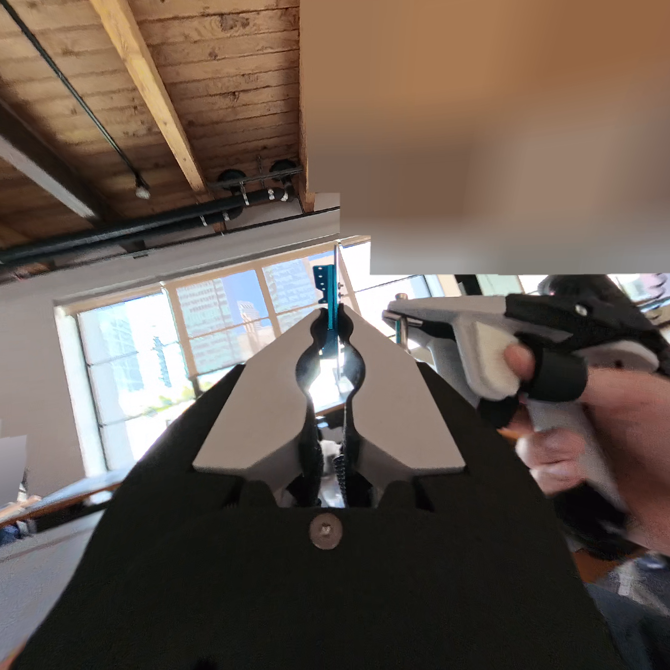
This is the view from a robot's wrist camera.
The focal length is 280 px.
Q1. Looking at this photo, what's the depth of the point at <97, 460>? Measure in meters. Digits only.
A1. 3.32

Q2. Looking at this photo, what's the depth of the point at <71, 519>? Measure in meters. Digits only.
A2. 1.47

Q3. Looking at this photo, what's the depth of the point at <258, 100>? Measure in meters. Digits only.
A3. 2.51

Q4. Looking at this photo, what's the depth of the point at <351, 401>? Measure in meters. Digits only.
A4. 0.08

Q5. Looking at this photo, what's the depth of the point at <362, 409>? Measure in meters. Digits only.
A5. 0.08

Q6. Looking at this photo, what's the depth of the point at <18, 161>? Measure in meters. Digits only.
A6. 2.02

Q7. distance camera the point at <120, 288>
Measure in meters. Digits only.
A7. 3.52

